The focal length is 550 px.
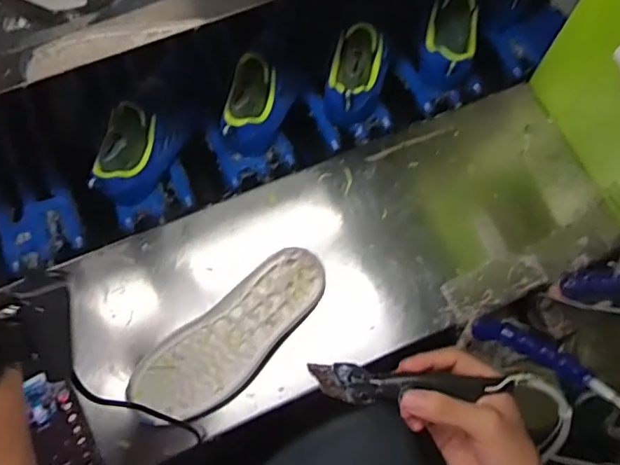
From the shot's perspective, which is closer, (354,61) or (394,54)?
(354,61)

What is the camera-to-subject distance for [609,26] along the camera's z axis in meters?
0.590

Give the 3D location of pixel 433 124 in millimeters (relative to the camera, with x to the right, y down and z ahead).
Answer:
(156, -137, 685)

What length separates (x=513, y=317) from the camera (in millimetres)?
663

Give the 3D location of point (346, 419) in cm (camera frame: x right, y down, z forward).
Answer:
(4.7, 24.1, 70.2)

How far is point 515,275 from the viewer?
0.618 meters

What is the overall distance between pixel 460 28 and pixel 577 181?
0.245 metres

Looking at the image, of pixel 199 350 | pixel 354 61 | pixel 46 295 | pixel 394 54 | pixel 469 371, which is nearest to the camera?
pixel 46 295

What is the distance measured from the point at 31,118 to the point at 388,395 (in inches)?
23.11

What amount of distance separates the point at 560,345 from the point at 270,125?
17.88 inches

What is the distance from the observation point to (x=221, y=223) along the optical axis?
2.119 feet

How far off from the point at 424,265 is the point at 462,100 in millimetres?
258

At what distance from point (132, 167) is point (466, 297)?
412mm

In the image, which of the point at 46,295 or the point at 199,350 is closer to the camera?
the point at 46,295

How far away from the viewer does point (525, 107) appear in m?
0.687

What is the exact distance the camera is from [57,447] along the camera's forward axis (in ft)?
1.824

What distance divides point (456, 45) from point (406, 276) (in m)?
0.299

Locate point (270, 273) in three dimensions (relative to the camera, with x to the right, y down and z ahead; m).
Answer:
(-0.043, 0.045, 0.605)

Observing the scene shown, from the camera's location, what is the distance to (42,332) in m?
0.358

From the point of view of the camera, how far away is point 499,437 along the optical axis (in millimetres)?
376

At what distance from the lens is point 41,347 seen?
14.17 inches

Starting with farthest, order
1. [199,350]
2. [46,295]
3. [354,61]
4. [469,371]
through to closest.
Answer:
[354,61] > [199,350] > [469,371] > [46,295]

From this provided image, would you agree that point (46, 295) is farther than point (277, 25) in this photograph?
No
